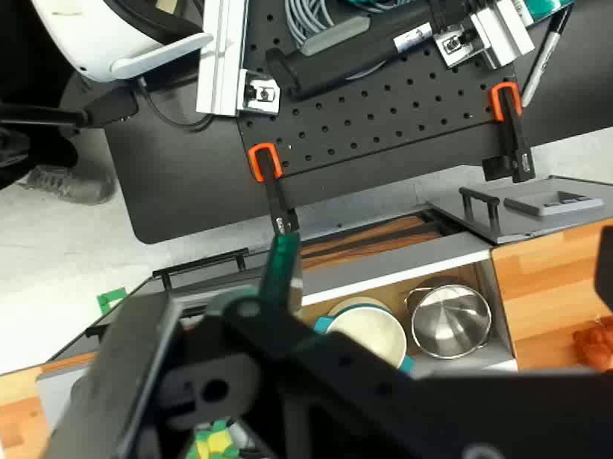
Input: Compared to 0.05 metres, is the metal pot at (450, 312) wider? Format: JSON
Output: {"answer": true}
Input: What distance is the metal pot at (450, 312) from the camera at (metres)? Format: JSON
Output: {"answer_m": 0.843}
